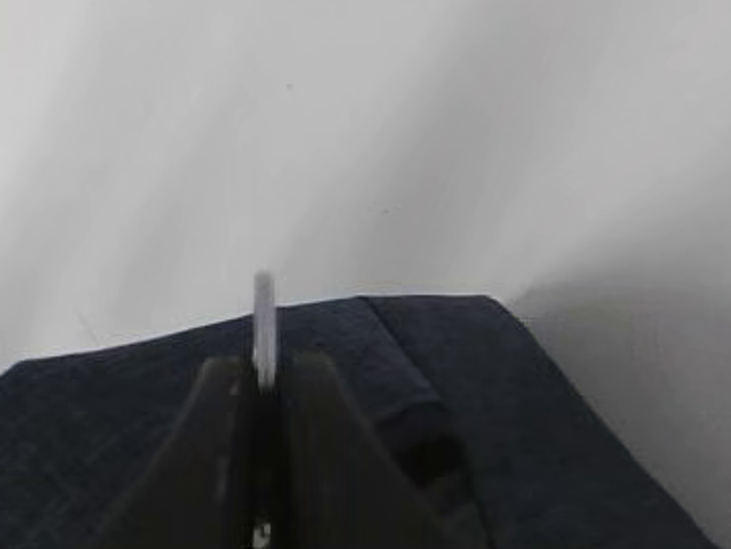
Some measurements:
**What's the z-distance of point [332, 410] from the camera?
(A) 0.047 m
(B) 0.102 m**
B

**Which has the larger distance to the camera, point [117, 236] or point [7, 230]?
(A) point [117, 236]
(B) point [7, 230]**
B

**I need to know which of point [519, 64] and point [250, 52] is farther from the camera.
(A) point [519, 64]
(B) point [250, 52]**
B

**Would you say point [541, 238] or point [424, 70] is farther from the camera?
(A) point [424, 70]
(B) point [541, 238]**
A

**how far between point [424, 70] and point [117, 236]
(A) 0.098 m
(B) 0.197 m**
B

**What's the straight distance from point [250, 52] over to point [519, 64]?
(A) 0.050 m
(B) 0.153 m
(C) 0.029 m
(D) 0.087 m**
B

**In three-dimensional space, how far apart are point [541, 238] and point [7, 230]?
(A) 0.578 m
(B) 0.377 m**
B

